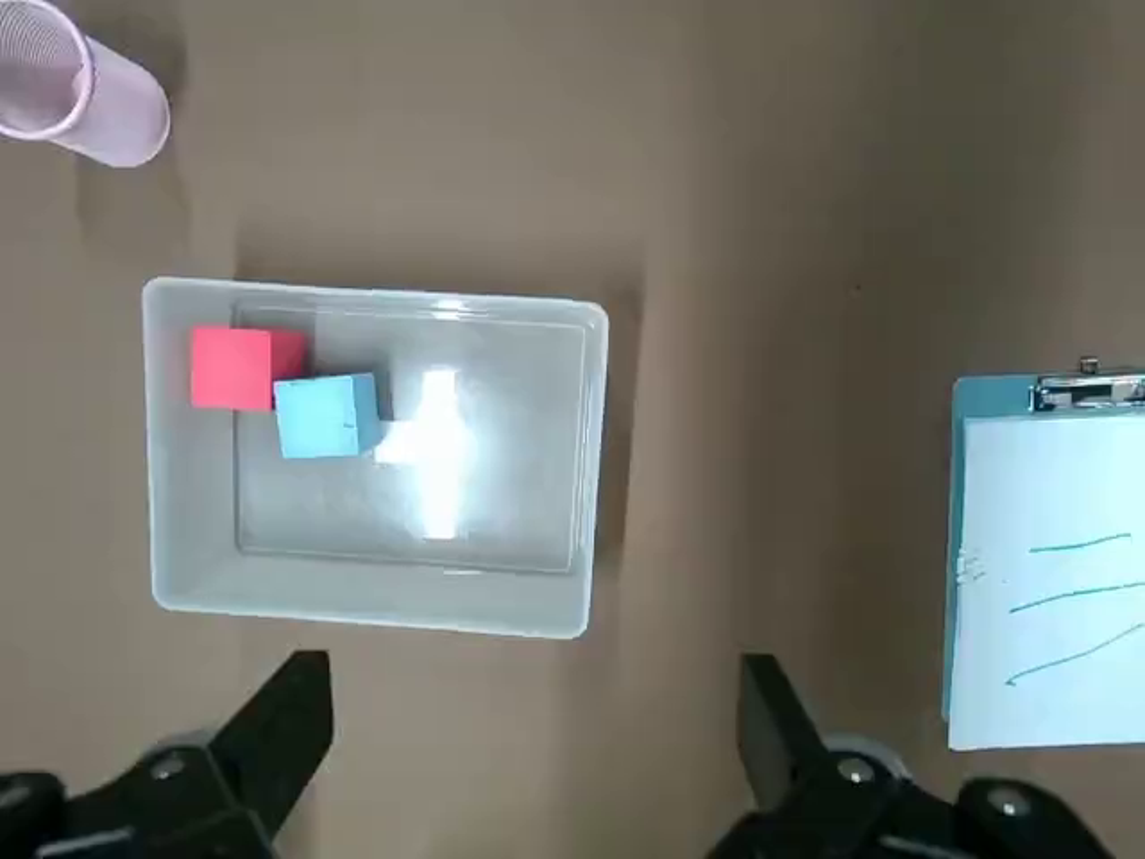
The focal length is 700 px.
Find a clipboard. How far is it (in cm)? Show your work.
Position in the image: (959, 537)
Edges: (1043, 374), (1043, 747)
Size in the image = 747 - 374 = 373 px
Physical size: about 33.3 cm
Depth = focal length * physical size / size in the image = 700 * 33.3 / 373 = 62.5 cm
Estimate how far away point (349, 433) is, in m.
0.52
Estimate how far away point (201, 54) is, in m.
0.54
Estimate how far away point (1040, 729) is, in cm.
61.3
